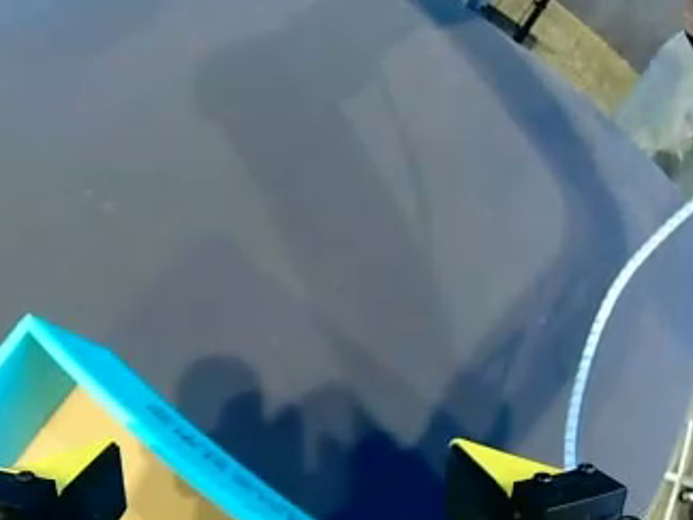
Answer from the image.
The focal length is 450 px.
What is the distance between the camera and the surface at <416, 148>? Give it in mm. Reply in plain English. The surface at <416, 148> sits 473 mm from the camera.
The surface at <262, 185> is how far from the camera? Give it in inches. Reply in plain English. In camera coordinates, the surface at <262, 185> has a depth of 16.6 in.
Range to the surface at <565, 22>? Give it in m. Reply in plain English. The range from the camera to the surface at <565, 22> is 1.909 m.
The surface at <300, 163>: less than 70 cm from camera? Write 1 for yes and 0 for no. 1
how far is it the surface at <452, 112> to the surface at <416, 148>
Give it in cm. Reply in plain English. The direct distance between the surface at <452, 112> and the surface at <416, 148> works out to 8.0 cm.
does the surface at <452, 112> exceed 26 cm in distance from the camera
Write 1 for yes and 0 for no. 1
